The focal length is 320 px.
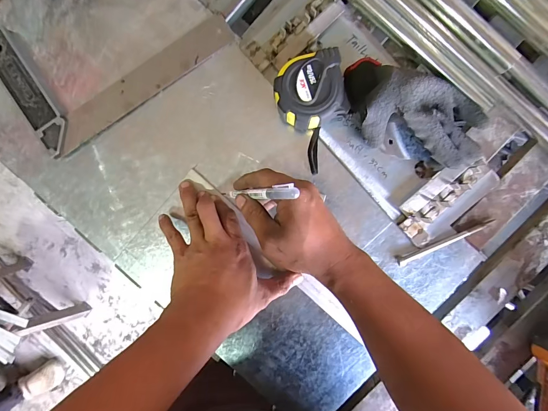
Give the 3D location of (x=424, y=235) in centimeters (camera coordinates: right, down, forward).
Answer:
(20.0, 3.9, 41.2)

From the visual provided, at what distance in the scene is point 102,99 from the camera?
431 millimetres

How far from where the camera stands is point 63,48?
43.1cm

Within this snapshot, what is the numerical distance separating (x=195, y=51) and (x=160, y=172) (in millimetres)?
167

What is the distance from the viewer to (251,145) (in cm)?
43.0

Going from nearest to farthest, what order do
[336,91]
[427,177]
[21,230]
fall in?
[336,91] → [427,177] → [21,230]

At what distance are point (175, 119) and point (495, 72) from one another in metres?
0.41

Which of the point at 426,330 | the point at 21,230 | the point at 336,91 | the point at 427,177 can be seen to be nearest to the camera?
the point at 426,330

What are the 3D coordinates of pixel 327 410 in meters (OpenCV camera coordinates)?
(0.075, 0.286, 0.439)

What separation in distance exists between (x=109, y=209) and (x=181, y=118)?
162 millimetres

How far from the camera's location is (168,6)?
41.7 centimetres

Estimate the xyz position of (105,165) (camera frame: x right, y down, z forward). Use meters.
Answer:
(-0.232, -0.055, 0.440)

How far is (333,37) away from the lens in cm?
40.6

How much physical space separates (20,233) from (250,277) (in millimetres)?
1463

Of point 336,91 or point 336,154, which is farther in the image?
point 336,154

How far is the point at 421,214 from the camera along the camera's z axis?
0.41m

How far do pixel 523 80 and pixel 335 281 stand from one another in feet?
1.10

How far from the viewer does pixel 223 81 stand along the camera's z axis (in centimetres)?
42.2

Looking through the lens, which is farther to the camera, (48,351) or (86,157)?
(48,351)

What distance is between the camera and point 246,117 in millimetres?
427

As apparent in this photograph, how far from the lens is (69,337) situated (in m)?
1.39

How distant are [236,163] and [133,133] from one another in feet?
0.48
